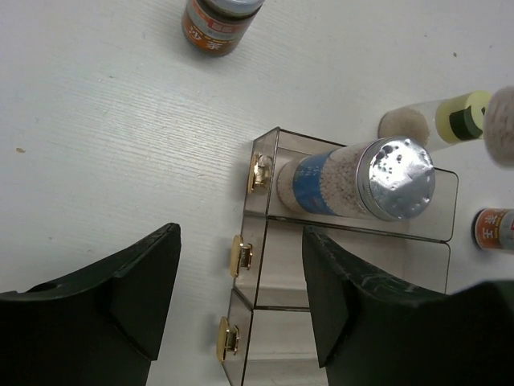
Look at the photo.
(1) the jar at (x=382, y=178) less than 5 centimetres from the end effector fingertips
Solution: no
